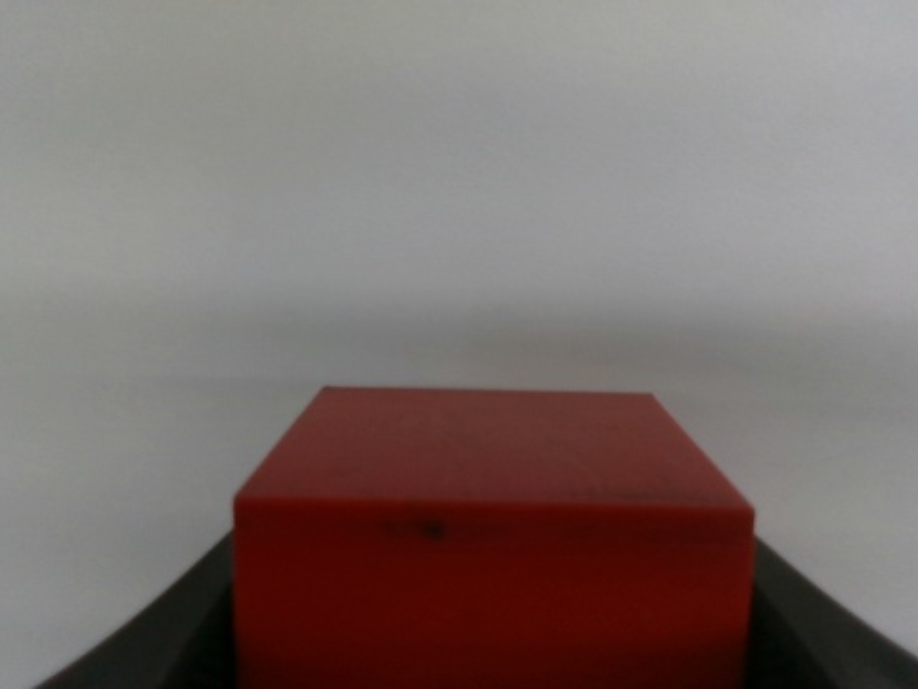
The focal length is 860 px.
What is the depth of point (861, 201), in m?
0.159
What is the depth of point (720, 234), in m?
0.162
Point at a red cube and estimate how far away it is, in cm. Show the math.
Pixel: (492, 555)
Edge pixels: (234, 538), (752, 538)
Size in the image = 752 - 234 = 518 px
Real size ~ 5.4 cm
Distance from the camera = focal length * real size / size in the image = 860 * 5.4 / 518 = 9.0 cm
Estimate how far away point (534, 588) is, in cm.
8.8
